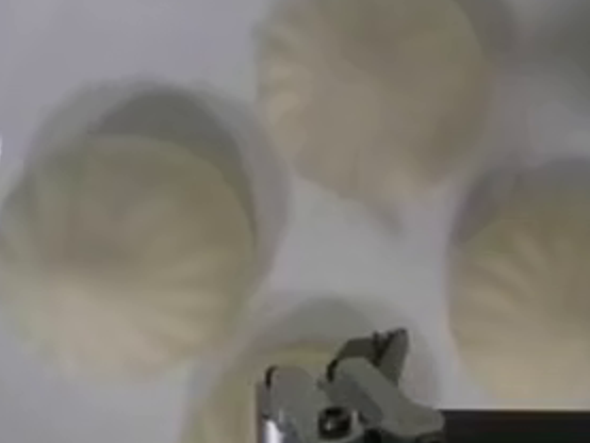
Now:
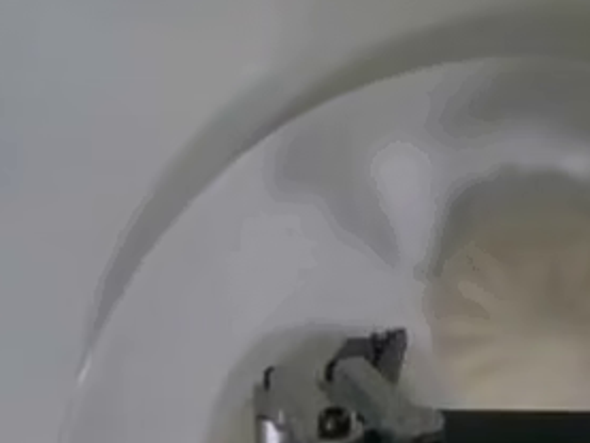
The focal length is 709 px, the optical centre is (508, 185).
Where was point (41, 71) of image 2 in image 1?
out of view
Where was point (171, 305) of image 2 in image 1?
out of view
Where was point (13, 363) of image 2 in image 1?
out of view
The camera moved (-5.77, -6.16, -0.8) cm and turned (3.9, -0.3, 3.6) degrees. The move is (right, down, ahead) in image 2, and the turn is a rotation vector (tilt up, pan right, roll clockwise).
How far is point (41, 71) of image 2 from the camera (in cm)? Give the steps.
Match in image 1: out of view, so can't triangulate
Estimated depth ≈ 24.6 cm
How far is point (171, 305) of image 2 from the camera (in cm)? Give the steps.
Match in image 1: out of view, so can't triangulate
Estimated depth ≈ 23.6 cm
